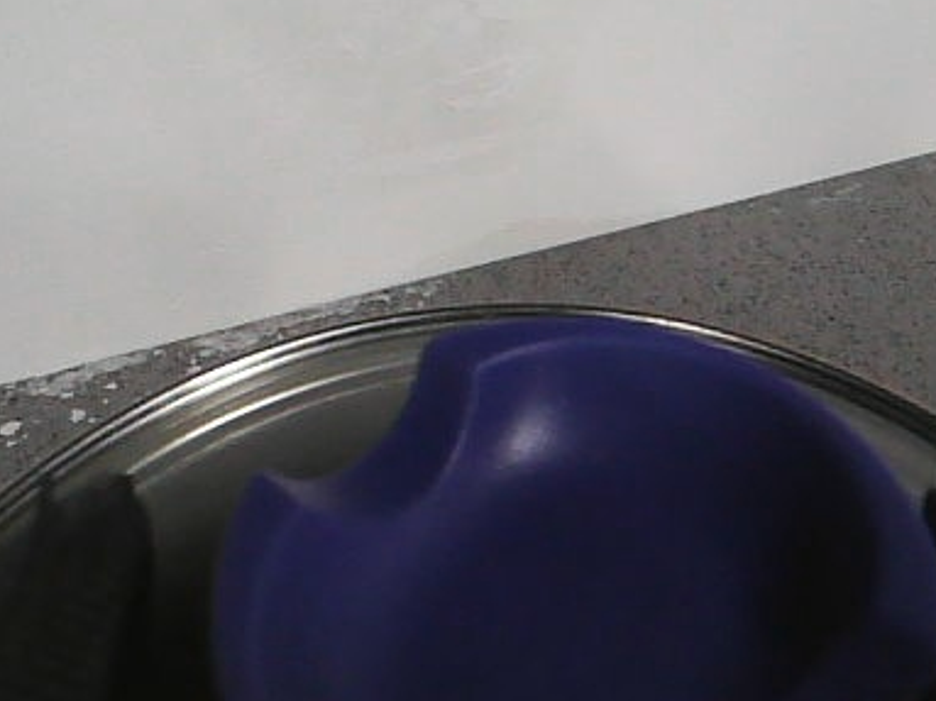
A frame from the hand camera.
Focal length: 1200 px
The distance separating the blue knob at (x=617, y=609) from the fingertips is 0.01 m.
